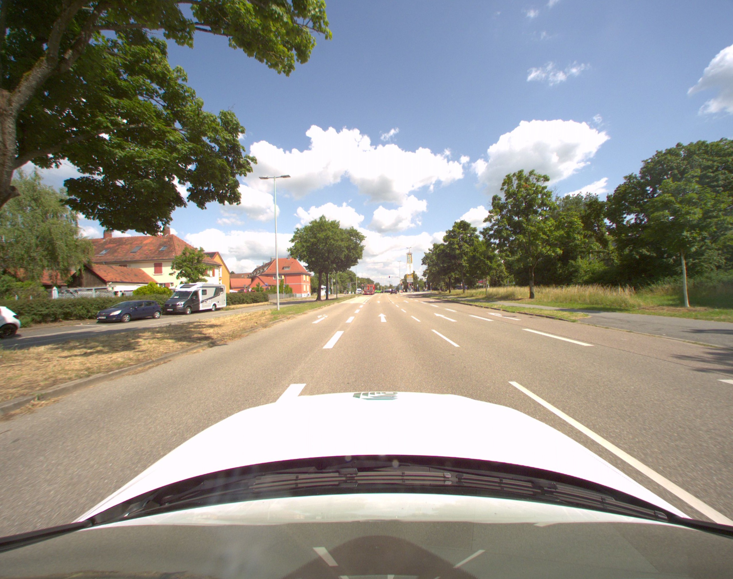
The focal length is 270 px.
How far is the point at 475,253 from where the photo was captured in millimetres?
36544

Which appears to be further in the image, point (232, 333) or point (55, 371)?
point (232, 333)

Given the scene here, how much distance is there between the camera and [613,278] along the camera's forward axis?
95.8ft

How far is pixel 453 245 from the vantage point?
44.9 metres

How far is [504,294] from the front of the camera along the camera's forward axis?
3132cm

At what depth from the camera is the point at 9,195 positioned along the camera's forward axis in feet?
17.1

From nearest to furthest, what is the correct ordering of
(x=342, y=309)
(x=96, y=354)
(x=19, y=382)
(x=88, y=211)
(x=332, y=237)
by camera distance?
1. (x=19, y=382)
2. (x=96, y=354)
3. (x=88, y=211)
4. (x=342, y=309)
5. (x=332, y=237)

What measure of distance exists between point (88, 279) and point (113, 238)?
15.1 metres

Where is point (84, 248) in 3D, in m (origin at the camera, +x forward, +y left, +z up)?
(29.49, 30.83, 4.21)

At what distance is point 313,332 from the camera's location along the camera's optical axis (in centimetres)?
1022

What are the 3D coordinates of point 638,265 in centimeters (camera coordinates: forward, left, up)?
(2752, -2681, 223)

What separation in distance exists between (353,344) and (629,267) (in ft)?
113

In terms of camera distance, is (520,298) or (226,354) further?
(520,298)

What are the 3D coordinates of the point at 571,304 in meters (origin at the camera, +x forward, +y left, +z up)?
(19.15, -13.97, -1.14)

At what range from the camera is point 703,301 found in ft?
51.5

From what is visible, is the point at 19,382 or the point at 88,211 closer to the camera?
the point at 19,382

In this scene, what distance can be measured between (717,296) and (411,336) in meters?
21.4

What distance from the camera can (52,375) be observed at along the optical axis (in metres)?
4.52

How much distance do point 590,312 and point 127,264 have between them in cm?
4982

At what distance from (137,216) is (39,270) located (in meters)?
27.6

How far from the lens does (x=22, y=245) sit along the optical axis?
23539 millimetres

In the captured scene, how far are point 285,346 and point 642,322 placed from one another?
1354cm

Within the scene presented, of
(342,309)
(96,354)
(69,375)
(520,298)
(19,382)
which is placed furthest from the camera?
(520,298)
